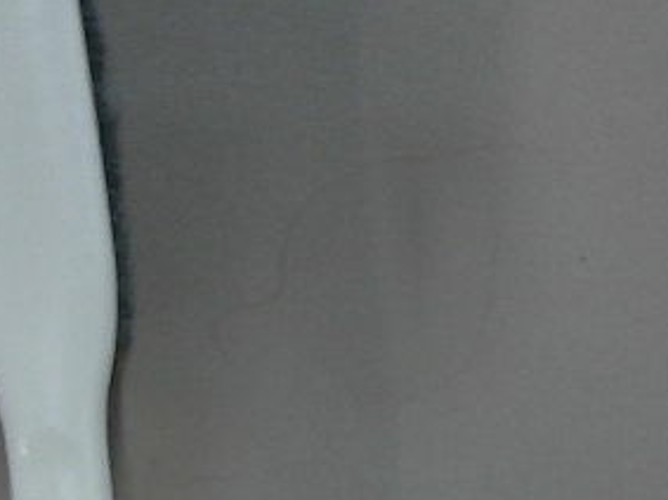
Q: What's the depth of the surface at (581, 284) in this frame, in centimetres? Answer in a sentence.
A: The camera sees the surface at (581, 284) at a depth of 31.8cm.
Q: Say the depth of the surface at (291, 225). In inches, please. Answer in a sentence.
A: Along the camera's viewing axis, the surface at (291, 225) is 12.3in out.
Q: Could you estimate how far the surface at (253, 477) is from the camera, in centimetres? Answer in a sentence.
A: The z-distance from the camera to the surface at (253, 477) is 31.3cm.
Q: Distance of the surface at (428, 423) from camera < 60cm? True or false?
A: True
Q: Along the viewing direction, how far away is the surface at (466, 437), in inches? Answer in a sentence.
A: The z-distance from the camera to the surface at (466, 437) is 12.5in.
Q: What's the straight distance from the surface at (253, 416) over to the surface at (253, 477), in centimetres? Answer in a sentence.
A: A string stretched from the surface at (253, 416) to the surface at (253, 477) would measure 1.8cm.
